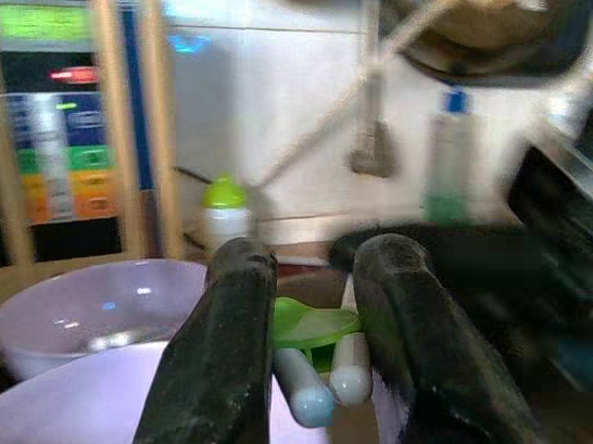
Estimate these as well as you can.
Question: Roughly how far is the green spoon at (306, 324) from point (403, 142) in the actual scene (millimeters)? No need to be exact.
Answer: 572

Question: What's the depth of the green spoon at (306, 324) in this frame (millimeters)? No need to be exact.
Answer: 95

Question: Find the depth of point (251, 142). Answer in millimeters. No need to be exact.
Answer: 557

Question: distance camera point (204, 299)
Answer in millimeters. No need to be exact.
Answer: 76

Question: Looking at this photo, what's the depth of point (363, 7) (millimeters)? No need to be exact.
Answer: 561

Question: What's the distance to point (310, 352) from the camera position (millimeters)? No need to be exact.
Answer: 87

Question: How far are point (204, 299) and point (80, 215) from each other (millimeters)? No need to be exact.
Answer: 320

Question: For point (80, 215) and point (448, 62), whose distance to the camera is larger?
Answer: point (448, 62)

